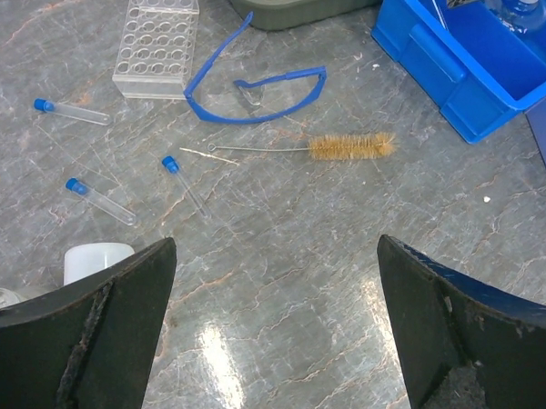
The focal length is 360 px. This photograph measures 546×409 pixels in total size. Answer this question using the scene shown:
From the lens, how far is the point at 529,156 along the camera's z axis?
0.399m

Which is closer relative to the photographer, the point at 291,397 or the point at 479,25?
the point at 291,397

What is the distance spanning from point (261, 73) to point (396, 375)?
35.9 centimetres

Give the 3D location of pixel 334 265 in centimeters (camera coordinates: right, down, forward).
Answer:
(6.3, 6.3, 36.3)

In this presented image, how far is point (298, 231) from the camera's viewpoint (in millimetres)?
374

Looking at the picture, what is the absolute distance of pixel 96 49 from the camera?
0.437 meters

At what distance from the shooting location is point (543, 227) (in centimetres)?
37.5

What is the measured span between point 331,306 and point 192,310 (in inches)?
5.38

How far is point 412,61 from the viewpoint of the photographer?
1.339ft

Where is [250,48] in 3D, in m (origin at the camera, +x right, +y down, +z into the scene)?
(-0.028, -0.193, 0.439)

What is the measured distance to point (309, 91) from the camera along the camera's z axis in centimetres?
42.2

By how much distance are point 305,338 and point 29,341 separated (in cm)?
30.7

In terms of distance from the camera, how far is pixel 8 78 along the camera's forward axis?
1.393 feet

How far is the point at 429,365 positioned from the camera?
98mm

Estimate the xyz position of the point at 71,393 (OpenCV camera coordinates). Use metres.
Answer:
(-0.043, 0.041, 0.077)

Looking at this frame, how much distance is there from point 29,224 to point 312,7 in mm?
393

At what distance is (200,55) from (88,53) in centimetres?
13.7

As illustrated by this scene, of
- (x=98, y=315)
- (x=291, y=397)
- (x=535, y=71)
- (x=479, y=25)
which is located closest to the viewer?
(x=98, y=315)

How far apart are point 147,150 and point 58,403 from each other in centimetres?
35.3

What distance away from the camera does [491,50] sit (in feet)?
1.320

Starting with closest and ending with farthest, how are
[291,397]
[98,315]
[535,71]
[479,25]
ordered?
[98,315], [291,397], [535,71], [479,25]

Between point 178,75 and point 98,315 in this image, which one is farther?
point 178,75

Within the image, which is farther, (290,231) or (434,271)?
(290,231)
